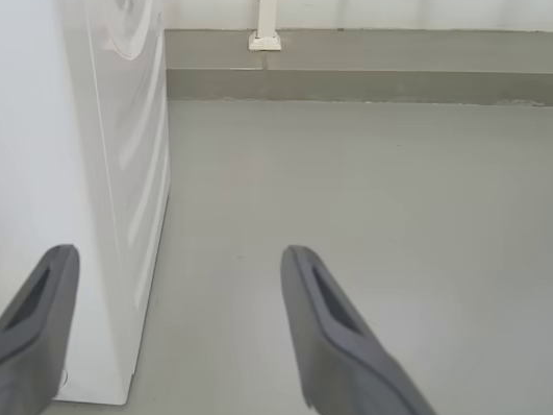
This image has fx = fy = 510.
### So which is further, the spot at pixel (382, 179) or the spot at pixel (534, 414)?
the spot at pixel (382, 179)

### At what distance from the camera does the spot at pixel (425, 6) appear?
1.366 m

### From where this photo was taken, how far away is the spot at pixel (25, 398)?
0.069 m

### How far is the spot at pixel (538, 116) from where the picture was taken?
1.202 m

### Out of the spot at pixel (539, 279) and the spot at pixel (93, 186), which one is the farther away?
the spot at pixel (539, 279)

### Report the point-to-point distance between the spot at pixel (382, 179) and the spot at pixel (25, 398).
0.923 m

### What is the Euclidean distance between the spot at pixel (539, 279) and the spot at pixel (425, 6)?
0.827 m

